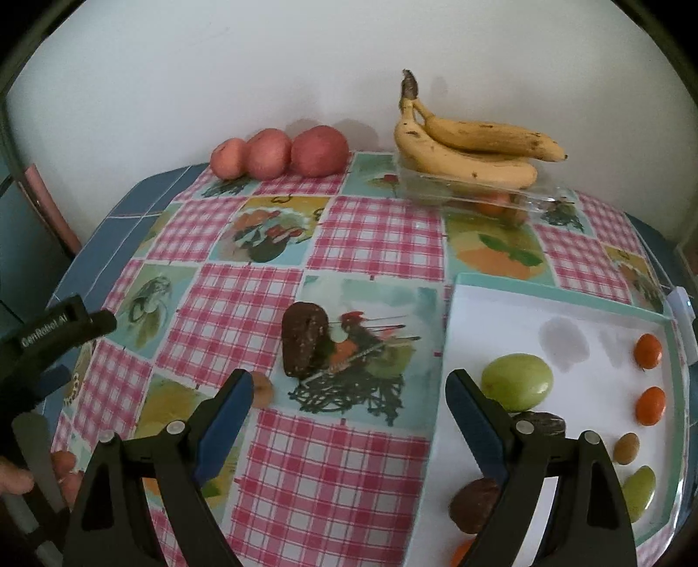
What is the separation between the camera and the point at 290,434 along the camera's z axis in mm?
163

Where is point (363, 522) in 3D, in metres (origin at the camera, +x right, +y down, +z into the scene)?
(0.010, 0.140, 0.125)

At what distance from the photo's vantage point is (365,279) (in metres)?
0.224

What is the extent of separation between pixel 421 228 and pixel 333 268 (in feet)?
0.323

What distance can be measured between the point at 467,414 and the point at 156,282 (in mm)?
327

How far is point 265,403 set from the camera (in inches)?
6.48

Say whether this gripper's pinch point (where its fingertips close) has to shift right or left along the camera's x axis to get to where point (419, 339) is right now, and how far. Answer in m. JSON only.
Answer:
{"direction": "right", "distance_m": 0.053}

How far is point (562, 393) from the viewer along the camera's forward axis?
0.478 ft

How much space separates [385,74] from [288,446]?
434mm

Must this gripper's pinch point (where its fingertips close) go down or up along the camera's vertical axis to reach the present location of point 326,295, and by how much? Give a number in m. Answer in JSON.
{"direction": "up", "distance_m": 0.040}

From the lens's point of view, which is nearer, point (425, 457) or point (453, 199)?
point (425, 457)

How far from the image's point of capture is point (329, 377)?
0.186 metres

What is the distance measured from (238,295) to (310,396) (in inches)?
4.59

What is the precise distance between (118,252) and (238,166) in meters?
0.245

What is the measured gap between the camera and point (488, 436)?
68 mm

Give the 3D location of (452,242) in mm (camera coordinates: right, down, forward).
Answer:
(100, -54, 238)

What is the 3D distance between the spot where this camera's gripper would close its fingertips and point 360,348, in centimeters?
6.6

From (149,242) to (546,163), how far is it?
611 mm

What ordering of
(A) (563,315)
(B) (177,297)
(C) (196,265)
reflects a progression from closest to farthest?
(A) (563,315) < (B) (177,297) < (C) (196,265)

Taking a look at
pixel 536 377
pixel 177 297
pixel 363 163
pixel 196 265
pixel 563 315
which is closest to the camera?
pixel 536 377

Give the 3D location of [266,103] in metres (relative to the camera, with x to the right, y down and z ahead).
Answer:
(-0.132, -0.318, 0.334)

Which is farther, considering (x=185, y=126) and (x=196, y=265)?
(x=185, y=126)

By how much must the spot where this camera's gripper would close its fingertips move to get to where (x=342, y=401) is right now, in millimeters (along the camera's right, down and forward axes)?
(-5, 33, 45)

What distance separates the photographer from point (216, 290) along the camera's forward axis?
9.43 inches

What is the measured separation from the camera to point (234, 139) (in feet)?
1.100

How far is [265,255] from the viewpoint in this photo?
0.254 metres

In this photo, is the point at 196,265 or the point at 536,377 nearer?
the point at 536,377
